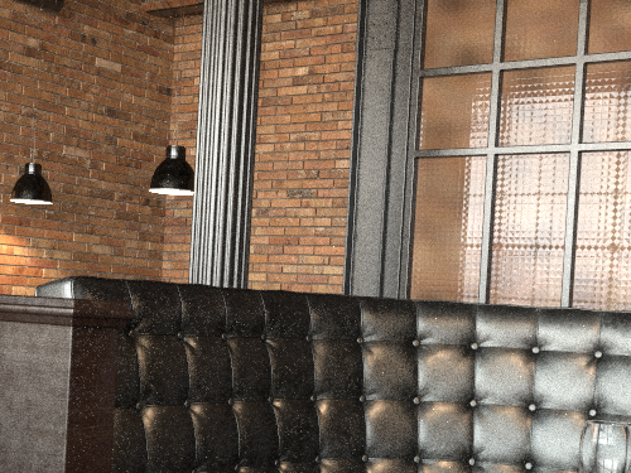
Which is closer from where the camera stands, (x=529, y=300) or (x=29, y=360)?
(x=29, y=360)

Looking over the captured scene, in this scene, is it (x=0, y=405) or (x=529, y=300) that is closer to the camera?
(x=0, y=405)

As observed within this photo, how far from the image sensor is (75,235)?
8.51m

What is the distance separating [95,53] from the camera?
8709mm

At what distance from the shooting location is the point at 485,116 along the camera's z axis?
13.6 feet

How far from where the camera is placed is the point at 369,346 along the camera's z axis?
3.32 m

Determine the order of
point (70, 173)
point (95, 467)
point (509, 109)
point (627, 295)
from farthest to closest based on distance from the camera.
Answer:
point (70, 173) → point (509, 109) → point (627, 295) → point (95, 467)

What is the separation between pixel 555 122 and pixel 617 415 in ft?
3.84

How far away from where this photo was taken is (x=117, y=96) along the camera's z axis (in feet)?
29.3

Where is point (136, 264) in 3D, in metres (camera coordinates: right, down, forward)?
(-1.46, 0.23, 9.10)

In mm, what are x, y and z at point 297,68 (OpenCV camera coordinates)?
(-145, -1284, 8749)

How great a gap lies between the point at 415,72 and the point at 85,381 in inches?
91.3

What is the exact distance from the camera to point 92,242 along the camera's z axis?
8672mm

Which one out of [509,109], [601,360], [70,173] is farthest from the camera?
[70,173]

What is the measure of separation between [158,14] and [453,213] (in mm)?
5631

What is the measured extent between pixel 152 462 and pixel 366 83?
2211 millimetres

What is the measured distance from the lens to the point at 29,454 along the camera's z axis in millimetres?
2355

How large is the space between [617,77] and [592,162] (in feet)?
0.95

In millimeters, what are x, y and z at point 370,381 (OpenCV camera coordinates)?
(162, 427, 3282)

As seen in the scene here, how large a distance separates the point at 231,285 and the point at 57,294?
118cm

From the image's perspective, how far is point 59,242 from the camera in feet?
27.6

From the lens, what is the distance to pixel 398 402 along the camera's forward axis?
330 centimetres

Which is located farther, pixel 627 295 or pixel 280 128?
pixel 280 128
